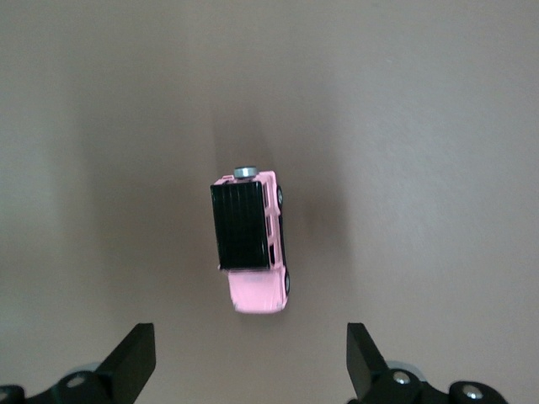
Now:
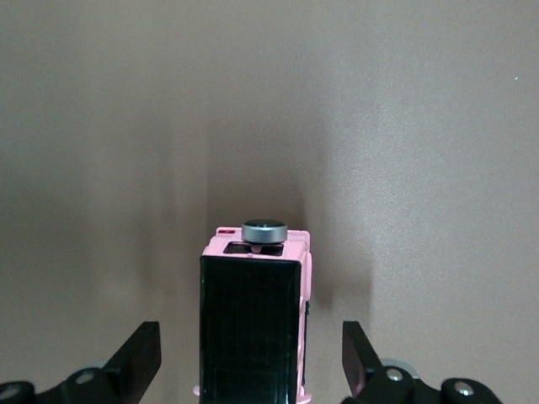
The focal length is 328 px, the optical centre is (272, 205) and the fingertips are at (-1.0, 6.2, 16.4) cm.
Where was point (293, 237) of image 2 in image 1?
[263, 173]
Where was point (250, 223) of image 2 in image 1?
[237, 167]
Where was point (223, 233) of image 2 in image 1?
[225, 178]
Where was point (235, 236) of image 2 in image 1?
[231, 178]
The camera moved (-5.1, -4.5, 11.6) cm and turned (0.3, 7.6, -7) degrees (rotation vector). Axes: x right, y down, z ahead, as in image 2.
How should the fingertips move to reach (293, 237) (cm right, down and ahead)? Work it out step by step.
Match in image 1: (263, 173)
Lens distortion: small
With the camera's turn undone = (263, 173) rotated by (-0.3, -7.6, 7) degrees = (223, 171)
Disparity in x = 223 - 293 = -70 px
Pixels from centre = 223 - 272 = -49 px
Depth = (focal length * move right - pixels from centre * move ahead) / disparity = (328 * (-5.1) - (-49) * 11.6) / (-70) = (-1672.8 - (-568.4)) / (-70) = -1104.4 / (-70) = 15.8 cm
Right of the camera = (x - centre x) * depth / focal length = (293 - 272) * 15.8 / 328 = 1.0 cm
Down from the camera = (y - centre y) * depth / focal length = (237 - 205) * 15.8 / 328 = 1.5 cm
Offset = (right, down, depth) - fingertips = (1.0, 1.5, 15.8) - (-1.0, 6.2, 16.4) = (2.0, -4.7, -0.6) cm
Between the fingers? no
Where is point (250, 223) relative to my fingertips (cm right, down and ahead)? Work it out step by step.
Match in image 1: (237, 167)
Lens distortion: small
With the camera's turn undone = (237, 167) rotated by (-0.3, -7.6, 7) degrees = (197, 161)
Disparity in y = 161 - 223 = -62 px
Pixels from centre = 161 - 205 = -44 px
Depth = (focal length * move down - pixels from centre * move ahead) / disparity = (328 * (-4.5) - (-44) * 11.6) / (-62) = (-1476 - (-510.4)) / (-62) = -965.6 / (-62) = 15.6 cm
Right of the camera = (x - centre x) * depth / focal length = (250 - 272) * 15.6 / 328 = -1.0 cm
Down from the camera = (y - centre y) * depth / focal length = (223 - 205) * 15.6 / 328 = 0.9 cm
Offset = (right, down, depth) - fingertips = (-1.0, 0.9, 15.6) - (-1.0, 6.2, 16.4) = (0.0, -5.3, -0.8) cm
Between the fingers? no
